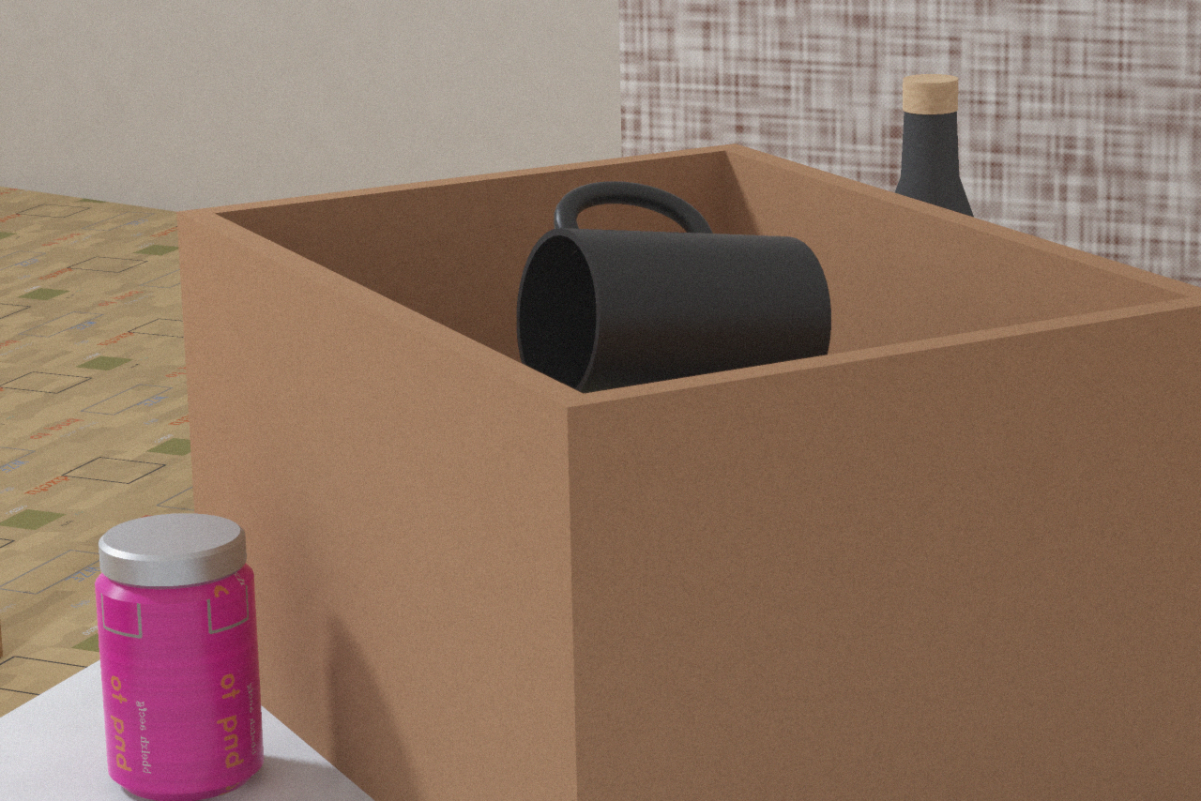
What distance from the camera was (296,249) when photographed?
146.0 cm

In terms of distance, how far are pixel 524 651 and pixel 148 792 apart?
240 mm

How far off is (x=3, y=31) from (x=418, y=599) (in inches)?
202.81

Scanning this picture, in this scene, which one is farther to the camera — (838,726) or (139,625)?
(139,625)

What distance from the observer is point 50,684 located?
3521 millimetres

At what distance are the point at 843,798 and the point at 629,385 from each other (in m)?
0.196

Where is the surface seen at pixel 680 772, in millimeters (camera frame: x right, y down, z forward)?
(30, 139, 1158)

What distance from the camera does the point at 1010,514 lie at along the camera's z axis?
1.203m

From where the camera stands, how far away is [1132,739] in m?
1.259

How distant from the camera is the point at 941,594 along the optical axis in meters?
1.197

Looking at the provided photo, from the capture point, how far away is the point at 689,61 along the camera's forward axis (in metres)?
2.001

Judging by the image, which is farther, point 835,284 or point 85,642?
point 85,642

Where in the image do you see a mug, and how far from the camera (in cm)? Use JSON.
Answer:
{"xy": [663, 296], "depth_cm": 126.8}

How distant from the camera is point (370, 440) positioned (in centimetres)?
127.0

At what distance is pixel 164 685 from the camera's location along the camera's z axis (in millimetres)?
1307

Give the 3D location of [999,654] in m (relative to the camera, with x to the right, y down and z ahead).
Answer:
(0.157, 0.100, 1.217)

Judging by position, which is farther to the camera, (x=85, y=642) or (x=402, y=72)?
(x=402, y=72)

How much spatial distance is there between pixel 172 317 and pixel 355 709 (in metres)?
3.929
